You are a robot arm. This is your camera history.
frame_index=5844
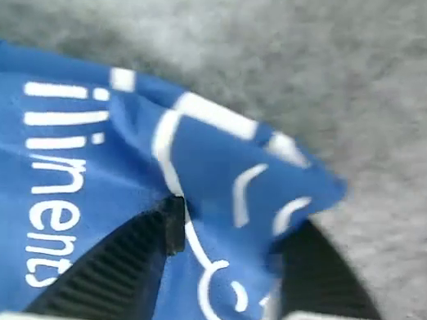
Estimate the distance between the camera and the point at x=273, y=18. It's roughly 89 millimetres from the lens.
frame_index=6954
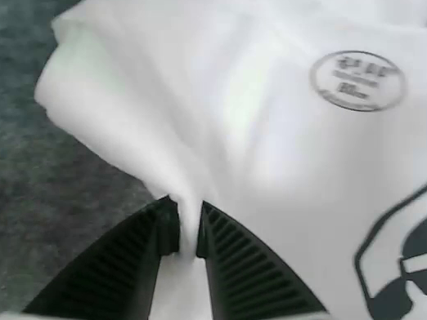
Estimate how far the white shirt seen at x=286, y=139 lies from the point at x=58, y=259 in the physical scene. approx 114 millimetres
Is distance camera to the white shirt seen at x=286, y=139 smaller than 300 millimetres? yes
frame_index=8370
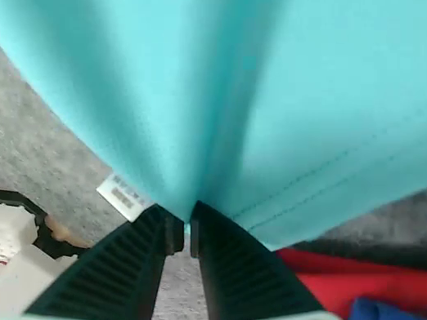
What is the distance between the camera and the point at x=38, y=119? Roughly 159 millimetres from the viewpoint.
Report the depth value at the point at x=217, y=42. The point at x=217, y=42 sits about 100 millimetres away.
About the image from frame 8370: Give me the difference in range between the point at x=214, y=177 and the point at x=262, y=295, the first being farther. Approximately 46 millimetres.
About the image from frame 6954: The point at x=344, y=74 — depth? 140 millimetres.
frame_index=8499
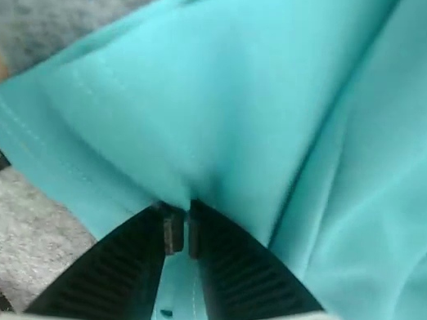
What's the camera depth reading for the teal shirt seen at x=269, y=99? It's roughly 86 millimetres from the lens.
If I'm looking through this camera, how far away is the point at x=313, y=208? About 109 millimetres from the camera.
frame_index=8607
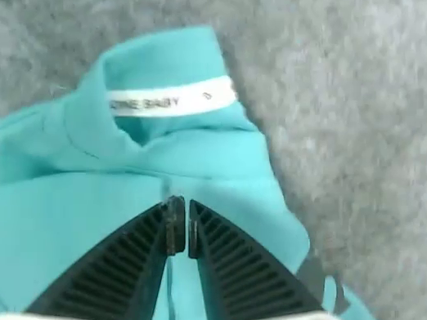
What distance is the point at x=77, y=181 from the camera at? 138 millimetres or so.
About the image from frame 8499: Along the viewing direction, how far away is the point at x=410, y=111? Approximately 84 millimetres.
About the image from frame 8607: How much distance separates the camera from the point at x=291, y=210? Its depth is about 170 millimetres.
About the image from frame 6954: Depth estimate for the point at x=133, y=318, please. Depth: 85 millimetres.
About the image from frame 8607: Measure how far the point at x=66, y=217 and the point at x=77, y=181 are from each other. Roughly 14 millimetres in a straight line.
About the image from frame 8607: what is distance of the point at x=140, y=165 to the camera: It's about 137 millimetres away.
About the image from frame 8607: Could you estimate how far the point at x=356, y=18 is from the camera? I'd say 151 millimetres.
